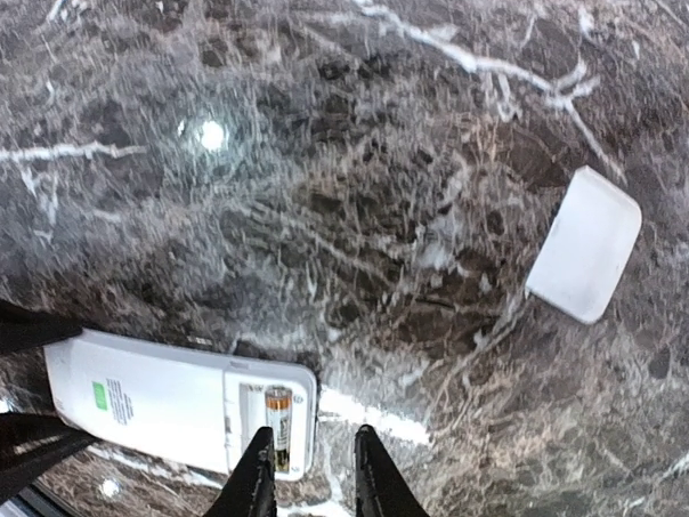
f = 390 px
Operator: fingertips to the remote at x=164, y=401, forward component along the gripper's axis only?
Robot: The remote at x=164, y=401 is 46 millimeters ahead.
Operator: How far is the small white battery cover at x=584, y=244 from the end effector fingertips?
Robot: That's about 128 millimeters.
Operator: How far to the side of the end effector does the remote at x=164, y=401 lie?
Robot: 65 millimeters to the left, roughly.
